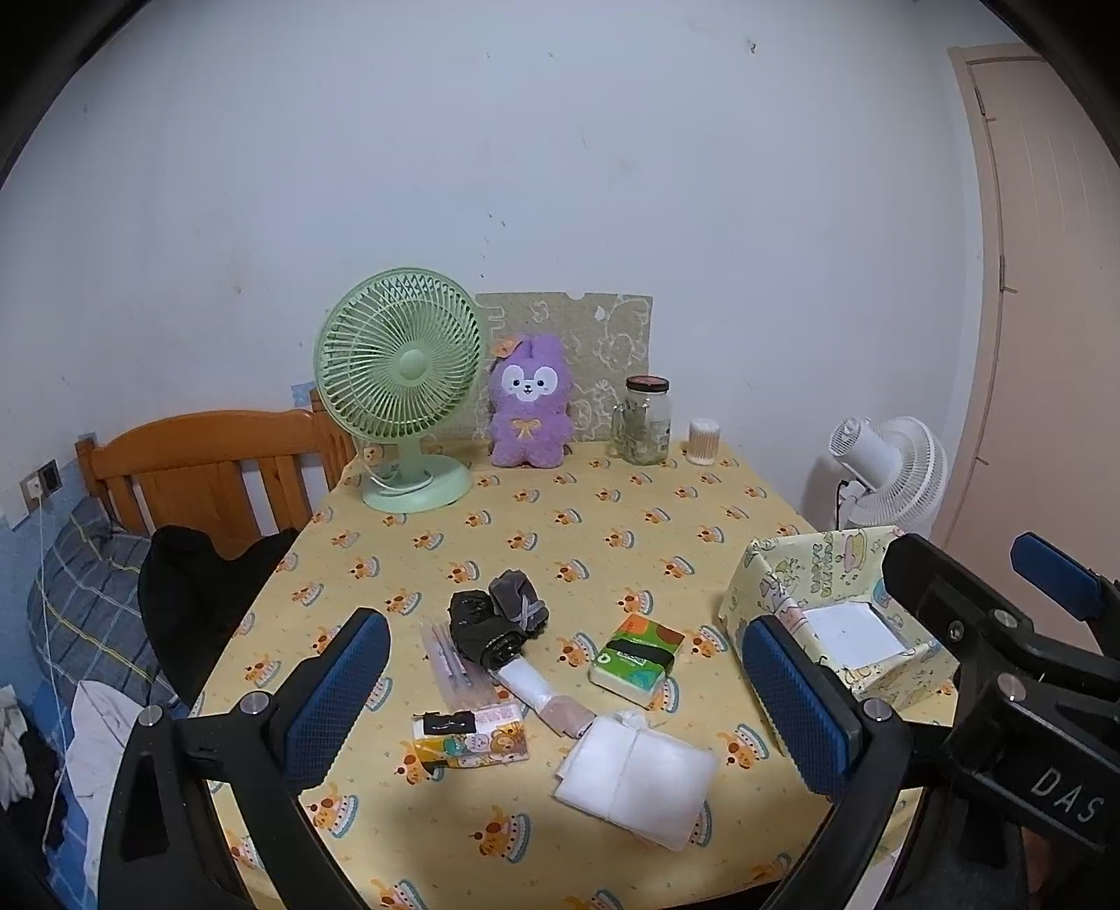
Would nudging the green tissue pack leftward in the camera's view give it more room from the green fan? No
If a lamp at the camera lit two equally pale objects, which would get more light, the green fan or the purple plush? The green fan
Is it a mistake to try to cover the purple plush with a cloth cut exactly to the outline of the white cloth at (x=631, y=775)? Yes
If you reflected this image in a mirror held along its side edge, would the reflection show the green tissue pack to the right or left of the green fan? Left
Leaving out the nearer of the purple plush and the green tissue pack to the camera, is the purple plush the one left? Yes
